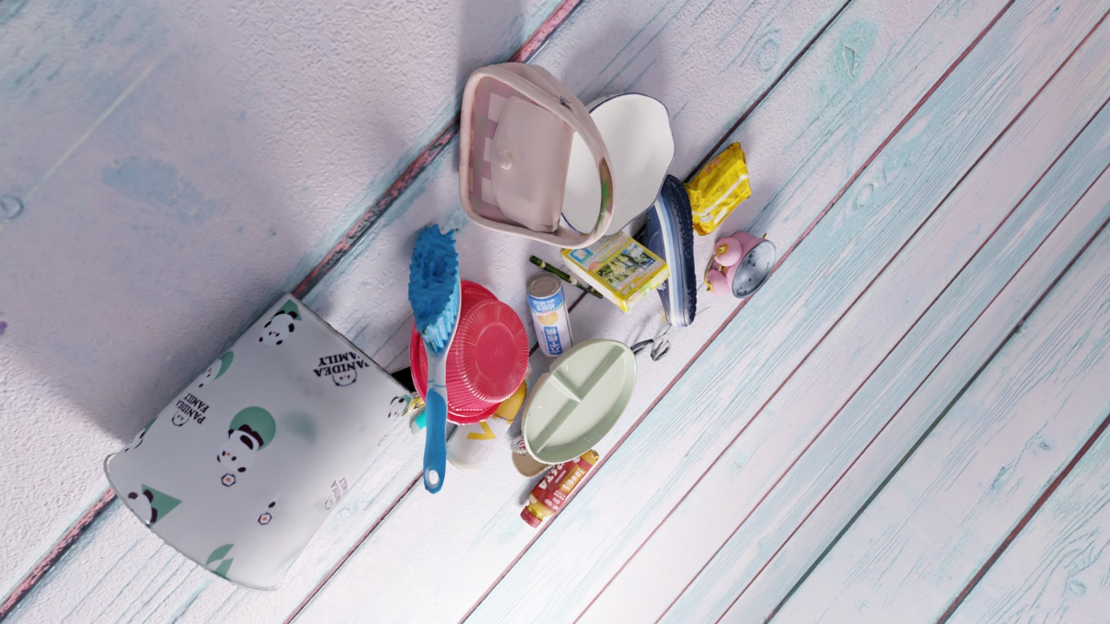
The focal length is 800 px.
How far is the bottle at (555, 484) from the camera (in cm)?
142.6
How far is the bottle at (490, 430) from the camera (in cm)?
119.7
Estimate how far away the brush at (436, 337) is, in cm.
93.0
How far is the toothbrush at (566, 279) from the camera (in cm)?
119.6
